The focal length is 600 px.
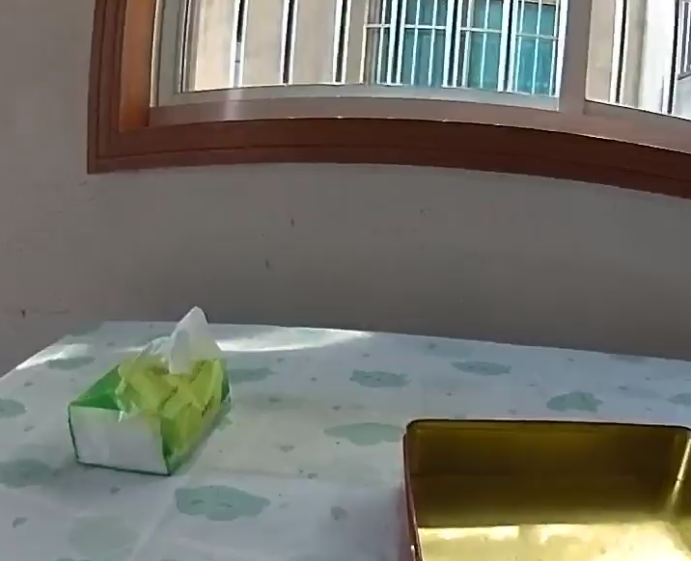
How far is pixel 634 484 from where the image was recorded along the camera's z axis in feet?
1.344

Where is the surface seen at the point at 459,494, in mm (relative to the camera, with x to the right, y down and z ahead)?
(82, 154, 404)

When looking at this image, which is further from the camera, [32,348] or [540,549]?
[32,348]

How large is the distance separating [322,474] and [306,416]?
0.347 feet

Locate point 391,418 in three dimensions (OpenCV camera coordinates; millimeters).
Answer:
(41, 126, 529)

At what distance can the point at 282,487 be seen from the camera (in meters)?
0.415

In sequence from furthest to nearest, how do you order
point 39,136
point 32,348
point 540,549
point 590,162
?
point 32,348 → point 39,136 → point 590,162 → point 540,549

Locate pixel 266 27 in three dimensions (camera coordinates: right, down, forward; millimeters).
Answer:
(-161, -489, 1061)

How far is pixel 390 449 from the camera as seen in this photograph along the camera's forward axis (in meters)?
0.472

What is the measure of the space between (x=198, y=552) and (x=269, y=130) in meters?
0.650

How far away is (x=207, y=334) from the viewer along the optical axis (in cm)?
50.5

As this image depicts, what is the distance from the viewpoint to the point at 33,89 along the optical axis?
3.077 feet

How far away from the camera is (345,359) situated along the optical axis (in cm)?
67.9

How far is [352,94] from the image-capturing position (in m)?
0.942

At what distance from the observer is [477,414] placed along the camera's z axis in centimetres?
54.1

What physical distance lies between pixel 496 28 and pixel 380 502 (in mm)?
872

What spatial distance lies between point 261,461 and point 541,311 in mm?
521

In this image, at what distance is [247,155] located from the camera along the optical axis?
0.873 meters

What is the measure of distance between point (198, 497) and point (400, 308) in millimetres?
519

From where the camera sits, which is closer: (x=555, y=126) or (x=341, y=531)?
(x=341, y=531)

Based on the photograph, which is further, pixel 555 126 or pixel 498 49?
pixel 498 49

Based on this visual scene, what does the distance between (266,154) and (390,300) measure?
28.5 centimetres

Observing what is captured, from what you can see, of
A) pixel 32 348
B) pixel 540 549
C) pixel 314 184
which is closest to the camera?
pixel 540 549
